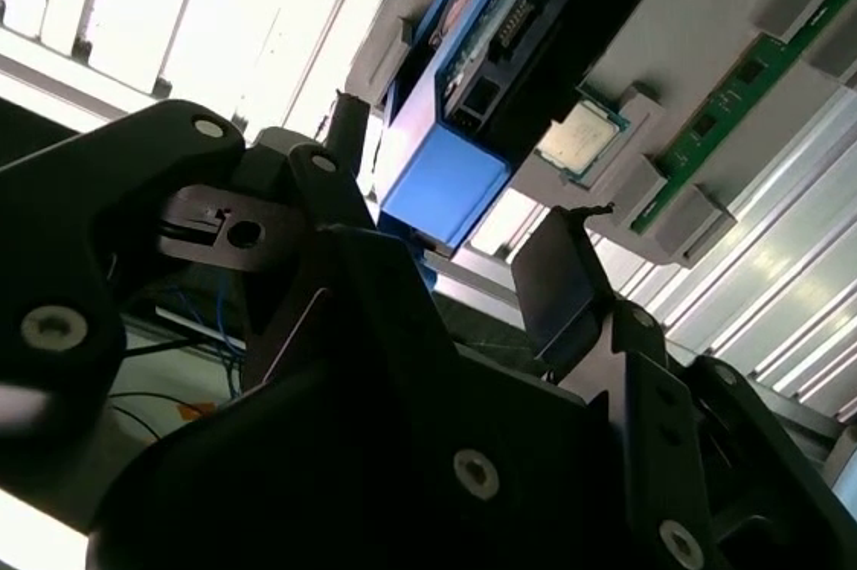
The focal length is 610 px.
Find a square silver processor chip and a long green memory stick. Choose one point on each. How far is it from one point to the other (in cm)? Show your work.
Square silver processor chip: at (575, 142), depth ≈ 28.4 cm
Long green memory stick: at (766, 63), depth ≈ 26.1 cm
Difference across the image ≈ 8.4 cm
Depth difference = 28.4 - 26.1 = 2.3 cm
Total distance = sqrt(difference across the image^2 + depth difference^2) = sqrt(8.4^2 + 2.3^2) = 8.7 cm
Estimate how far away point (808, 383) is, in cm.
39.4
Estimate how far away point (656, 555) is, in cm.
6.6
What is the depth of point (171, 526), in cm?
5.4
